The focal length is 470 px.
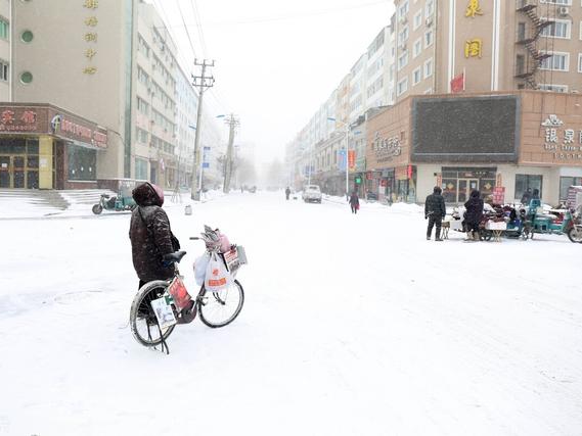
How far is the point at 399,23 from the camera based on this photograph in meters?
51.6

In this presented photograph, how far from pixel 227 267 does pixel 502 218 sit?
11.8 meters

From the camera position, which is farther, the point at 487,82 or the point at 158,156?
the point at 158,156

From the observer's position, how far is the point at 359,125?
58.7m

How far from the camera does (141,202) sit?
452 centimetres

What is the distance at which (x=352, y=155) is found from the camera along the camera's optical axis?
178ft

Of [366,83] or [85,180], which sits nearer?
[85,180]

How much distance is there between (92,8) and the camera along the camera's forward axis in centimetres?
3809

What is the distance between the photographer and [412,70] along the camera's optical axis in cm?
4751

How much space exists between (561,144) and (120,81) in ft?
118

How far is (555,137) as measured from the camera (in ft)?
122

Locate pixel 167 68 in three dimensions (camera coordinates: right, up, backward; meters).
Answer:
(-16.78, 20.22, -63.00)

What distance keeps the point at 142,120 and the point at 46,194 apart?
23659 mm

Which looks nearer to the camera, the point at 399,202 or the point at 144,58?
the point at 399,202

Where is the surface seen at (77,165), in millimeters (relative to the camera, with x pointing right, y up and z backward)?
(-15737, 3838, -34047)

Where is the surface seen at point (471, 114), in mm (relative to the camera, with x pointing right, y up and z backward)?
(14130, 8119, -37217)

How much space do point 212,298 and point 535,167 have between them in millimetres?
38592

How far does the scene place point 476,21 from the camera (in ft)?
128

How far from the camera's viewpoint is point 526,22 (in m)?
39.2

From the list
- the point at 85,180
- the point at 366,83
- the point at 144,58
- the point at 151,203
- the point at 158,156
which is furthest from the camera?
the point at 366,83

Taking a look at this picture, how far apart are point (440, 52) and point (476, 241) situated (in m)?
31.1

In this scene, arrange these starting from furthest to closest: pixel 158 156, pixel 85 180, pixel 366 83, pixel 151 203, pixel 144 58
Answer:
pixel 366 83 → pixel 158 156 → pixel 144 58 → pixel 85 180 → pixel 151 203

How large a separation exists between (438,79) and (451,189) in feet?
33.3
